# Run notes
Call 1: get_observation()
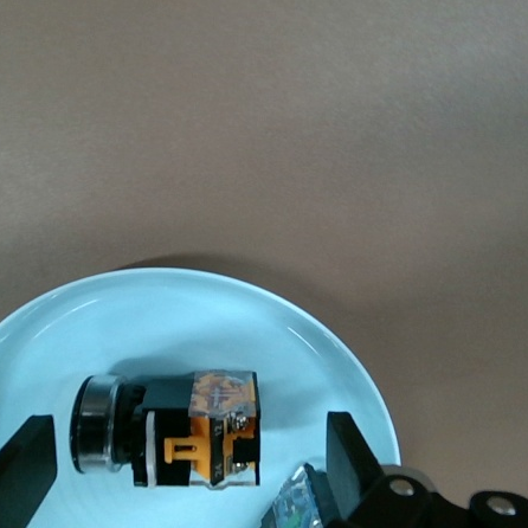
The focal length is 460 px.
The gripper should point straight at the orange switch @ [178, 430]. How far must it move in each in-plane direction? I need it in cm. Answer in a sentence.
0.5 centimetres to the left and 0.1 centimetres down should do it.

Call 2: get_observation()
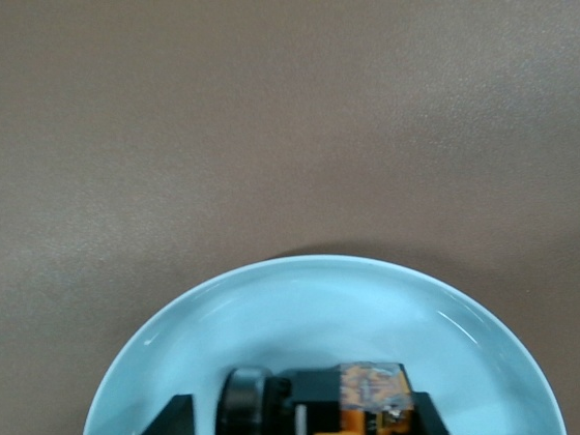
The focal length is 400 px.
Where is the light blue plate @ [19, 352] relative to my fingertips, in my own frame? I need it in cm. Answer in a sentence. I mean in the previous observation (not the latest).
The fingertips need to go 7.3 centimetres to the left, 1.8 centimetres up and 2.5 centimetres forward.

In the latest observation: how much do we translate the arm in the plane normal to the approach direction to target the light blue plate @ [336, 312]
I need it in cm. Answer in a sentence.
Translate 1.3 centimetres to the right and 3.9 centimetres up.

